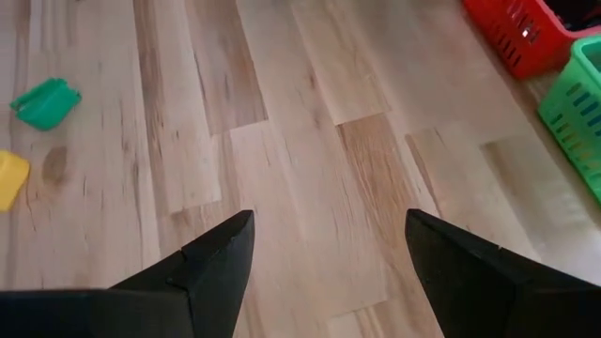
Camera-to-pixel x=356, y=208 range? Answer: In camera coordinates, pixel x=356, y=208 has a depth of 19.7 centimetres.
depth from camera for pixel x=408, y=130 Answer: The camera sees pixel x=408, y=130 at a depth of 21.6 centimetres.
depth from camera for pixel x=60, y=52 Answer: The z-distance from the camera to pixel x=60, y=52 is 25.1 centimetres.
What distance separates pixel x=205, y=255 from the camera? Answer: Pixel x=205, y=255 lies at roughly 7.2 centimetres from the camera.
From this vantage point, how far off is pixel x=77, y=182? Answer: In this image, the depth of pixel x=77, y=182 is roughly 21.0 centimetres.
